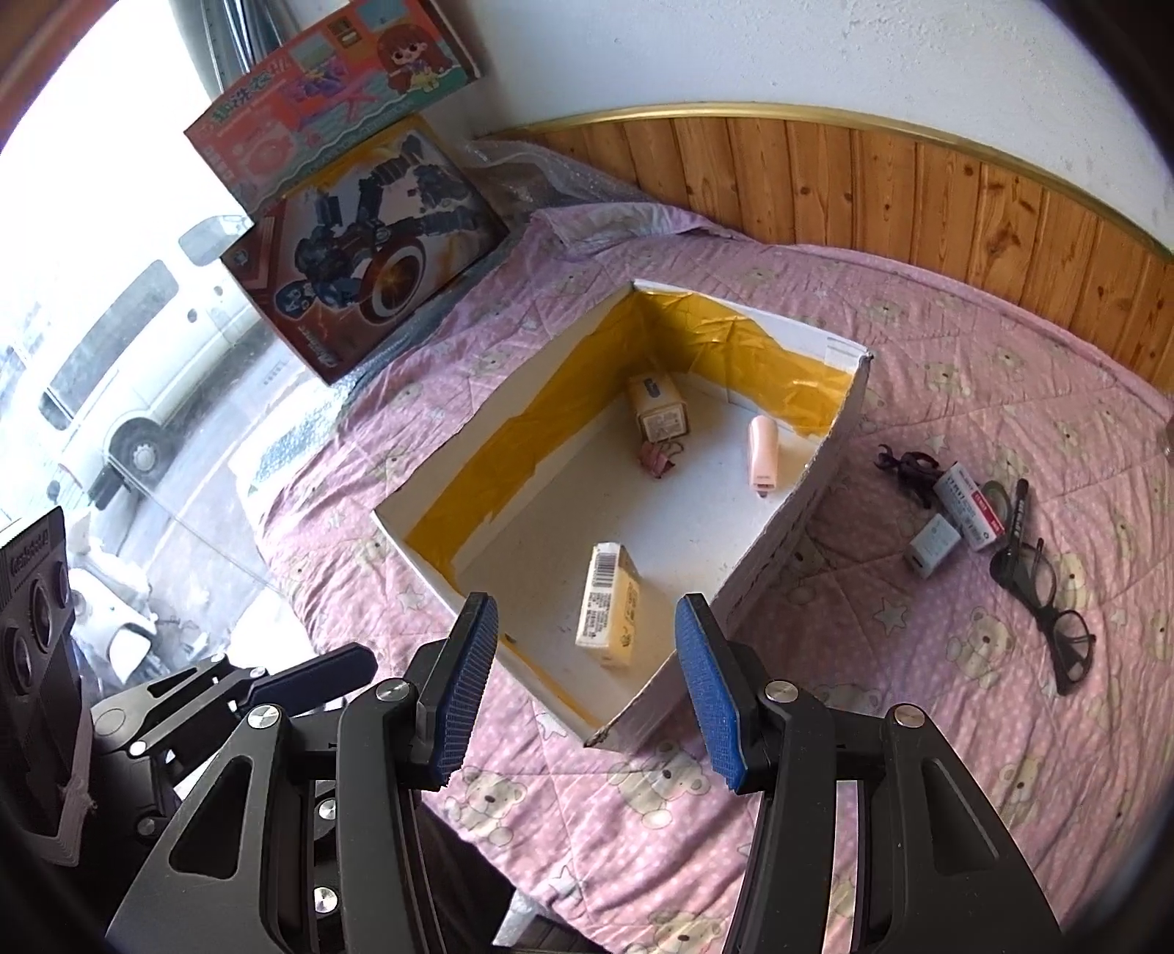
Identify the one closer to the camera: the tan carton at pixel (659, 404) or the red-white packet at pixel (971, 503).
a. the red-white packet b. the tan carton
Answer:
a
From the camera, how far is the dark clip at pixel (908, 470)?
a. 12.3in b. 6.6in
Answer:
a
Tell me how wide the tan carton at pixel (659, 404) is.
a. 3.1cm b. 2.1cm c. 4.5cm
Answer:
c
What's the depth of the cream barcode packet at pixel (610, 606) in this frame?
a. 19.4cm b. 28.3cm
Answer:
b
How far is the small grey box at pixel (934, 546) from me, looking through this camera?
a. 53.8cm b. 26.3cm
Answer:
b
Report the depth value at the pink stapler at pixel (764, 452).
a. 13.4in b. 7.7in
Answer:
a
